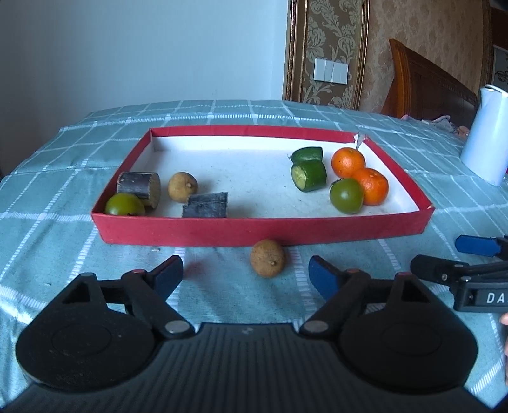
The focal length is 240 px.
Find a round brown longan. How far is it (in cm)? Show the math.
Location: (267, 257)
Endpoints: (259, 241), (276, 275)
Apparent span = sqrt((276 - 259)^2 + (275 - 241)^2) = 38 px
Physical span ≈ 2.6 cm
Depth = focal length * physical span / apparent span = 240 * 2.6 / 38 = 16.4 cm
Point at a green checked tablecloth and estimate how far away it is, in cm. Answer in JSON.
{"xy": [222, 285], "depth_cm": 15.7}
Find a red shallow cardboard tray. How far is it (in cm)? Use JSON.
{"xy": [260, 230], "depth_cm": 16.9}
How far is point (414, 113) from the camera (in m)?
0.983
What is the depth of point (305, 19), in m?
0.649
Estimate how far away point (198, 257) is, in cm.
17.6
